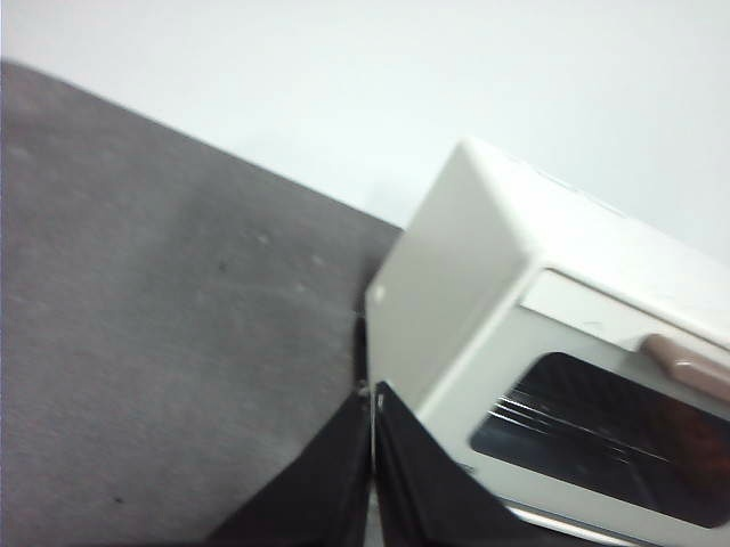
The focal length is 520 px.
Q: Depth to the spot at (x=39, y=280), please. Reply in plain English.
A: From where the picture was taken, the spot at (x=39, y=280) is about 0.362 metres away.
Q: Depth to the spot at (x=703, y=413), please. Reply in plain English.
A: From where the picture was taken, the spot at (x=703, y=413) is about 0.312 metres away.
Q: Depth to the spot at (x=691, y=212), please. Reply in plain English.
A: From where the picture was taken, the spot at (x=691, y=212) is about 0.779 metres away.
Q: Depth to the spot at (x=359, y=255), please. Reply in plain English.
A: From where the picture was taken, the spot at (x=359, y=255) is about 0.630 metres away.
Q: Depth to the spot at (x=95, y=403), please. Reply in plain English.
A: From where the picture was taken, the spot at (x=95, y=403) is about 0.306 metres away.
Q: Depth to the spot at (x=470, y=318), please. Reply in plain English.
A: From where the picture was taken, the spot at (x=470, y=318) is about 0.280 metres away.
